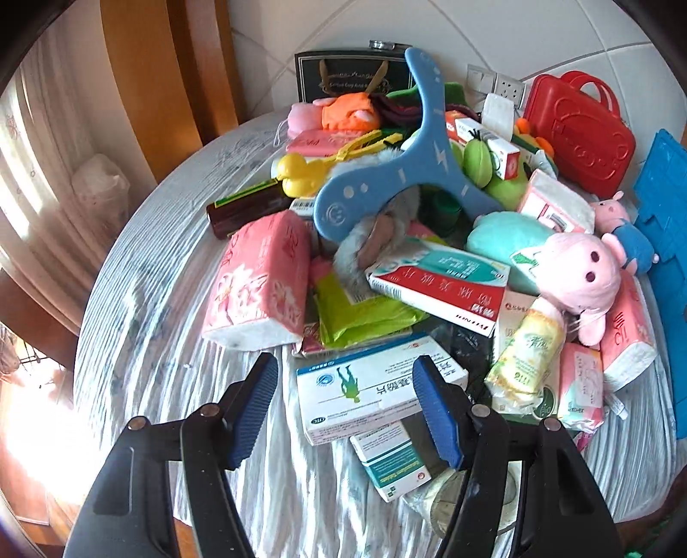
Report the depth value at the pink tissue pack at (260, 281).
~185 mm
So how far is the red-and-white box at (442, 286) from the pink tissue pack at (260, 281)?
~135 mm
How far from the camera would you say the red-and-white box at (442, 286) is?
~188 mm
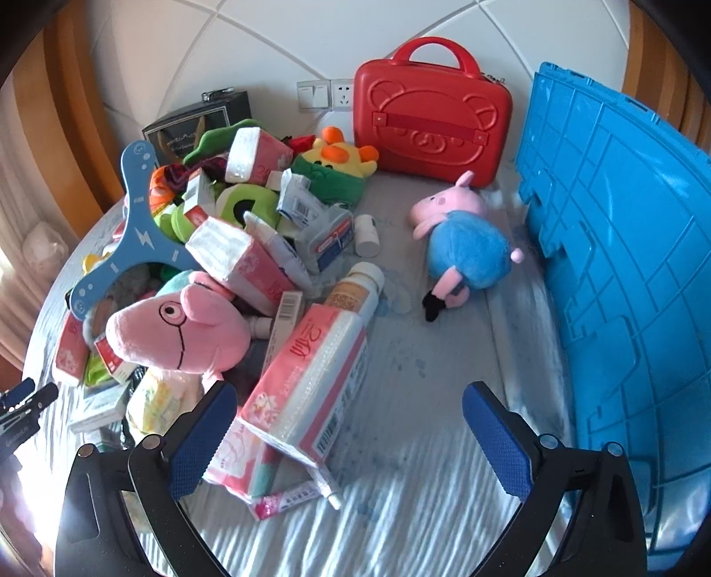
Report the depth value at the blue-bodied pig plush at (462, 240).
~277 mm
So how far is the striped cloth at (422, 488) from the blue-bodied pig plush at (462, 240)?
~259 mm
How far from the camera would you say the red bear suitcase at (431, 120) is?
~380 mm
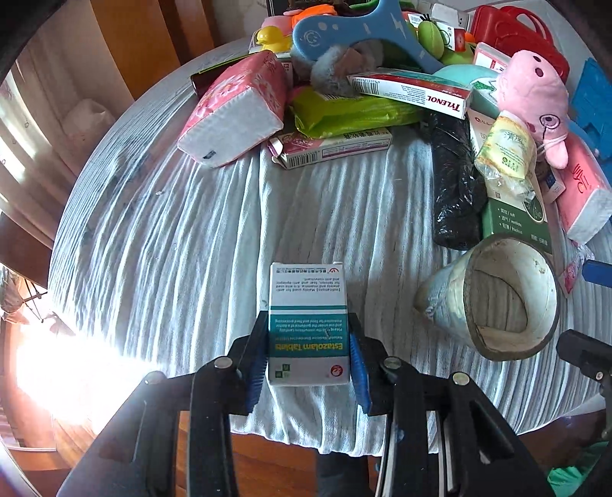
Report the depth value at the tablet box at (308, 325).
~98 mm
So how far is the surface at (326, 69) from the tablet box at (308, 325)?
~194 mm
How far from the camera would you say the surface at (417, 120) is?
~176 mm
